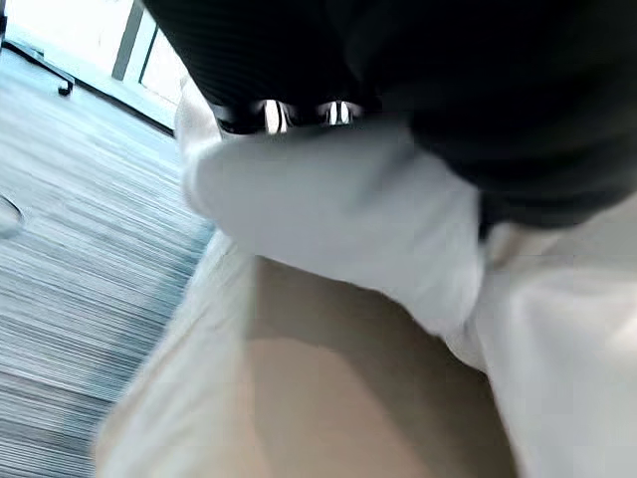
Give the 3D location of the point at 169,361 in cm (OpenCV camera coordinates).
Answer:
(-8.1, 5.9, 15.6)

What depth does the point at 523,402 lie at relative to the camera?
80 mm

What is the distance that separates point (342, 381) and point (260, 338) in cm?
4.1

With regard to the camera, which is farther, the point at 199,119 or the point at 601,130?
the point at 199,119

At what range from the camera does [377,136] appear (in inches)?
3.04

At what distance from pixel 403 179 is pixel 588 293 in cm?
5.6

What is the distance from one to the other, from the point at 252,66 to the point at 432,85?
0.149 ft

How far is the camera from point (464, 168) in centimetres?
6.5

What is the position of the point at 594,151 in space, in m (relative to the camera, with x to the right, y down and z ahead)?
(0.048, -0.017, 0.053)

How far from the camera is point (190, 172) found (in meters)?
0.091

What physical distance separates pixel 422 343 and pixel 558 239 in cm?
6.4

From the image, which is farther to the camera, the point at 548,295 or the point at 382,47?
the point at 548,295

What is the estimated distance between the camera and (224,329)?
14.1cm

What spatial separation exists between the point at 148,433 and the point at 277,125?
0.163 meters

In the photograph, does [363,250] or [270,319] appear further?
[270,319]

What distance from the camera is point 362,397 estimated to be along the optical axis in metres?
0.126

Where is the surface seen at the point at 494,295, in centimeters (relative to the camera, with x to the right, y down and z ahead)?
(4.6, 1.3, 8.4)

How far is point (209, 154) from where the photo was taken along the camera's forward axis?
0.087 meters

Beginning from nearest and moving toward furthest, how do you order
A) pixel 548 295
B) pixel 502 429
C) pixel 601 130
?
pixel 601 130 → pixel 548 295 → pixel 502 429

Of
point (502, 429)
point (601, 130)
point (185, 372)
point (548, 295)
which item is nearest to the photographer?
point (601, 130)

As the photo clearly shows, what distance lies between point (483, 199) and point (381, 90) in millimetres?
38

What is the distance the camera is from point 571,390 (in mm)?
73

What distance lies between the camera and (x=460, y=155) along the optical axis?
6.2 centimetres
